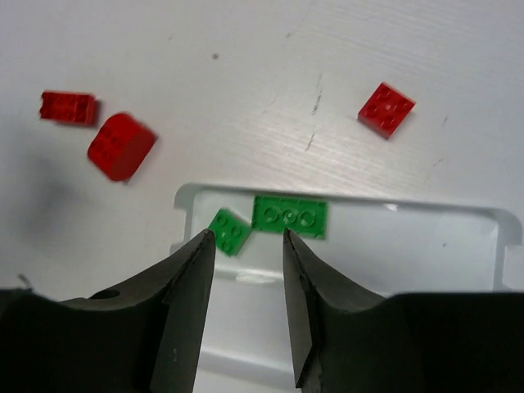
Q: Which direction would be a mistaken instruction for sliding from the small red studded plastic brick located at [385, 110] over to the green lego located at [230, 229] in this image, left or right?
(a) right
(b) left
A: a
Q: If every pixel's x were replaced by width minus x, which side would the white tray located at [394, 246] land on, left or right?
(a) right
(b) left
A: b
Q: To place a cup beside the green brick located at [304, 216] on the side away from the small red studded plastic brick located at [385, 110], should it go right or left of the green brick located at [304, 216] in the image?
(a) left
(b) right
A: a
